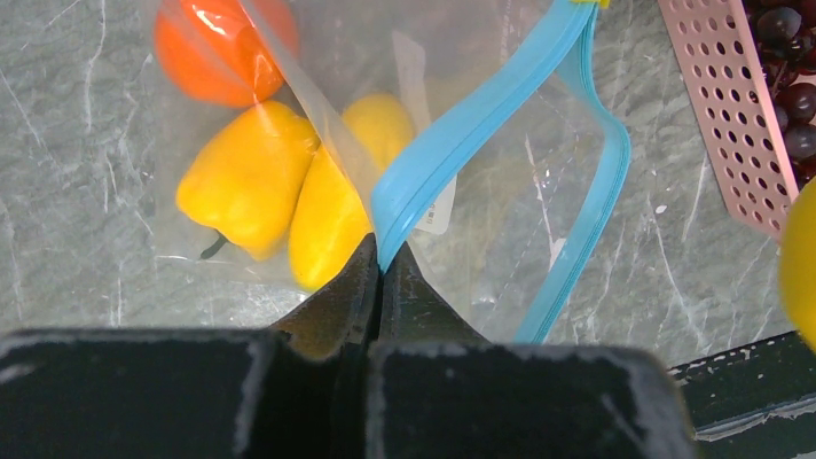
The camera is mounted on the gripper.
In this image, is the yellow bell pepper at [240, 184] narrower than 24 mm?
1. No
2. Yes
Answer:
1
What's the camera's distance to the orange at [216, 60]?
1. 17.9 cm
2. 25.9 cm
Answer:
2
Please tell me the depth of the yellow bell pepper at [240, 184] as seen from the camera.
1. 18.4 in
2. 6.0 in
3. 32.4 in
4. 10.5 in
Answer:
4
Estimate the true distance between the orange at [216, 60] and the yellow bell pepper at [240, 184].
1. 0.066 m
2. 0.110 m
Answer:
1
